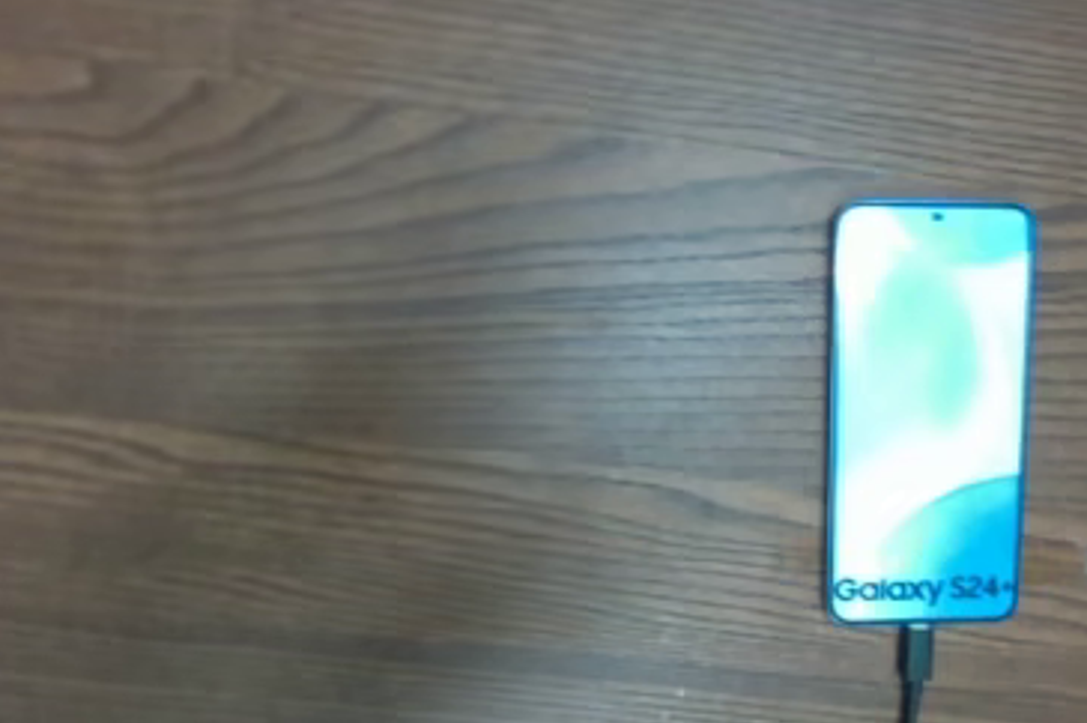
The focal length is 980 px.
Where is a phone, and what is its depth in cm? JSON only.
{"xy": [936, 261], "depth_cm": 35.5}
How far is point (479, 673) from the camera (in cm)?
36.9
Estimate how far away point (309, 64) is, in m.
0.338
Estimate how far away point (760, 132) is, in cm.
35.3
